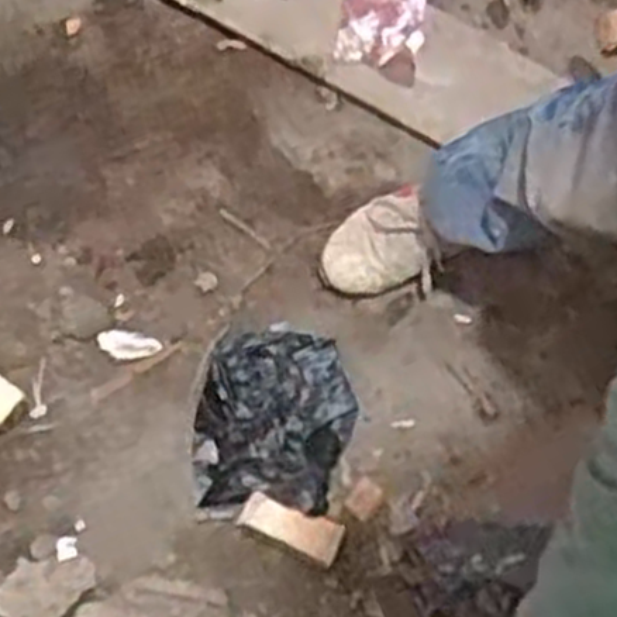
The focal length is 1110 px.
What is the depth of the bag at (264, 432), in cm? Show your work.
Opposite edges: (281, 325), (282, 505)
Actual size ~ 20.4 cm
Apparent size = sqrt((282 - 281)**2 + (505 - 325)**2) = 180 px
Depth = focal length * actual size / apparent size = 1110 * 20.4 / 180 = 125.8 cm
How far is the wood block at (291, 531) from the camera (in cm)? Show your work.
Opposite edges: (244, 503), (339, 550)
Actual size ~ 11.6 cm
Apparent size = sqrt((339 - 244)**2 + (550 - 503)**2) = 106 px
Depth = focal length * actual size / apparent size = 1110 * 11.6 / 106 = 121.5 cm
